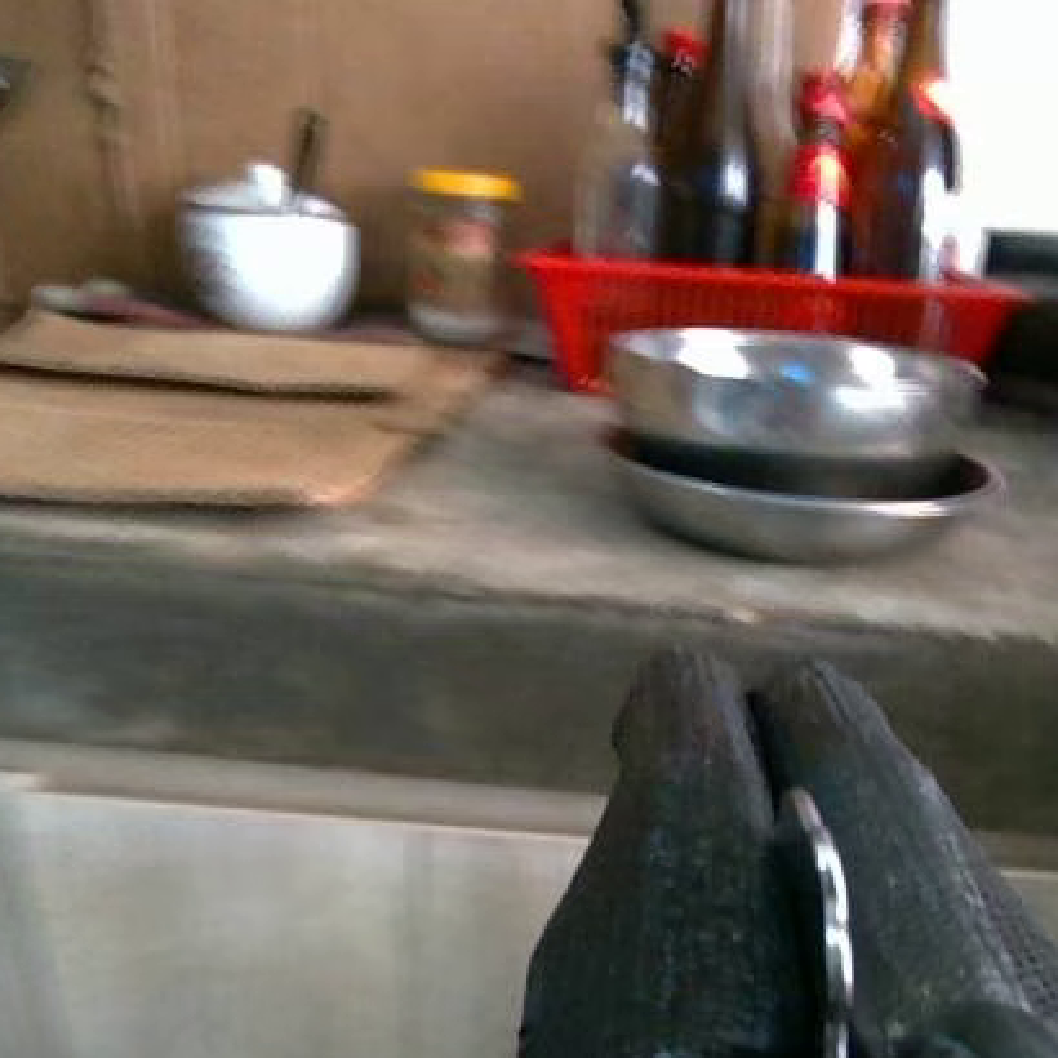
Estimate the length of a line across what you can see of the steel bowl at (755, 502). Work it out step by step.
Real span ≈ 12.2 cm
Endpoints: (627, 495), (965, 514)
Apparent span = sqrt((965 - 627)^2 + (514 - 495)^2) = 339 px
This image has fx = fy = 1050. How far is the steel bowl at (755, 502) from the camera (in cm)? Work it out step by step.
Distance = focal length * real span / apparent span = 1050 * 12.2 / 339 = 37.8 cm
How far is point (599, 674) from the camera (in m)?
0.348
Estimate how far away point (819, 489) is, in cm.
37.5
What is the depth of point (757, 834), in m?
0.068
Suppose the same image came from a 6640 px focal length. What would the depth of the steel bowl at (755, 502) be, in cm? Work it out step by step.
Distance = focal length * real span / apparent span = 6640 * 12.2 / 339 = 239.0 cm
